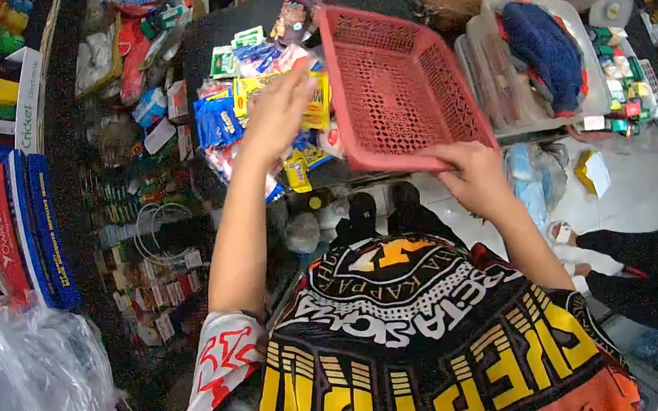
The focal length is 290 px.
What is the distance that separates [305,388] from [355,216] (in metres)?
1.02

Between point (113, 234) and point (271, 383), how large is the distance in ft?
2.21

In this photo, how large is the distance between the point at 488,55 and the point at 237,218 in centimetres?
38.8

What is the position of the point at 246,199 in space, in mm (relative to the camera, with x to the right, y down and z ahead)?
(-87, -6, 301)

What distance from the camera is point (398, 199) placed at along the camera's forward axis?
1192 mm

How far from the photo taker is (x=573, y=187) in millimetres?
1129

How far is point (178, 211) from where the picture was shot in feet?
2.17

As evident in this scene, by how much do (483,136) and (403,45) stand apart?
22.5 centimetres

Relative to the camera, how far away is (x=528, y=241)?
26.3cm

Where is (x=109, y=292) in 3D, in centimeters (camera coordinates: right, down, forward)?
(-55.9, 23.2, 56.6)

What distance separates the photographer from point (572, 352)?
0.13 m

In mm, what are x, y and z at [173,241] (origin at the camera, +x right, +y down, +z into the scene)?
(-396, 97, 667)

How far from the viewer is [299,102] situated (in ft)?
1.01

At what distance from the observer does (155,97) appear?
1.796ft

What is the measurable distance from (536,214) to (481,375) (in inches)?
40.58

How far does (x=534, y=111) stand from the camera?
10.80 inches

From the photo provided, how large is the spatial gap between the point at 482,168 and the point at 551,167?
950 mm

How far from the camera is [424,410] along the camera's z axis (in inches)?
5.64
